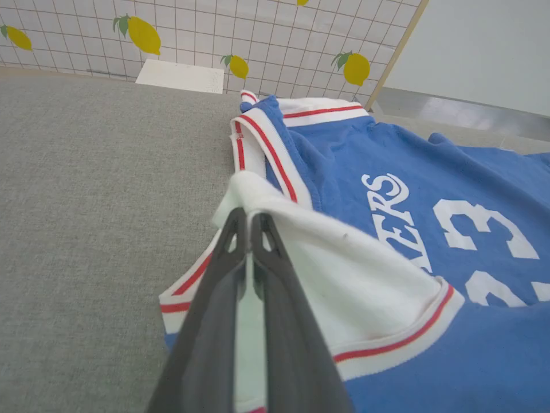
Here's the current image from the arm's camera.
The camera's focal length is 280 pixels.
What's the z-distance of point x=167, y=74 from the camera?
707 millimeters

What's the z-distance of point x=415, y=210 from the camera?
259 millimeters

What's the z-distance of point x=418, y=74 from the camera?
1056 millimeters

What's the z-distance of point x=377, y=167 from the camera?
283 millimeters

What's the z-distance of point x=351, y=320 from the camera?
142 millimeters

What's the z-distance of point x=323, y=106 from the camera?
294 millimeters

